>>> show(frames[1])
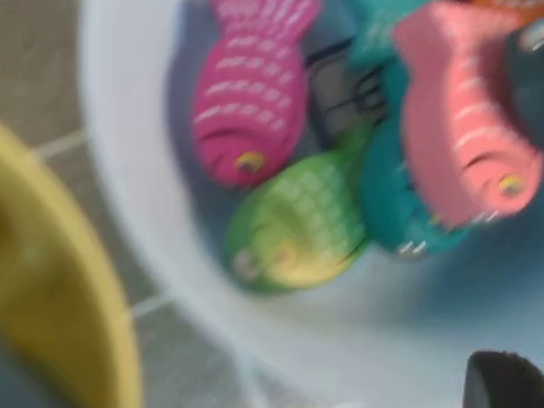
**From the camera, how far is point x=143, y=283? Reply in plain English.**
It's roughly 192 mm from the lens.

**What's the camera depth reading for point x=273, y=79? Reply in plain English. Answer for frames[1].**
Close to 176 mm.

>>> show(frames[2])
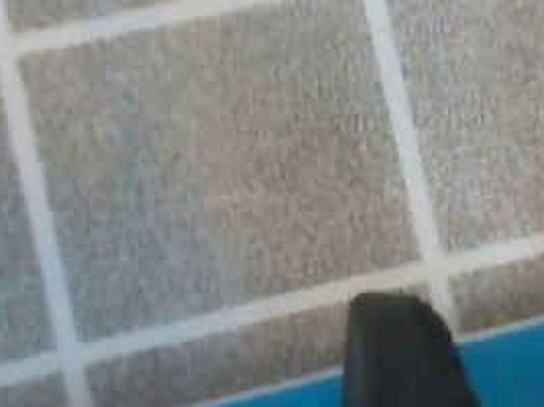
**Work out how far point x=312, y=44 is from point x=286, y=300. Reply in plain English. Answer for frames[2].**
35 mm

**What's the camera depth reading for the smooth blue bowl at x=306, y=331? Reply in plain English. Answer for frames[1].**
It's 167 mm away.

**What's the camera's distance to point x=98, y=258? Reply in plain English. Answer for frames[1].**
Looks like 146 mm.

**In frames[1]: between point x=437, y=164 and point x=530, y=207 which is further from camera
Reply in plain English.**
Point x=530, y=207 is deeper.

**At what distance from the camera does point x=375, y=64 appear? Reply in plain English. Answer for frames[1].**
The camera is 180 mm from point x=375, y=64.

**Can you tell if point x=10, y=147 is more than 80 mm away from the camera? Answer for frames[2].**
Yes.

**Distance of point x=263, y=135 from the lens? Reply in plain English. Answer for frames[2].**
Point x=263, y=135 sits about 166 mm away.

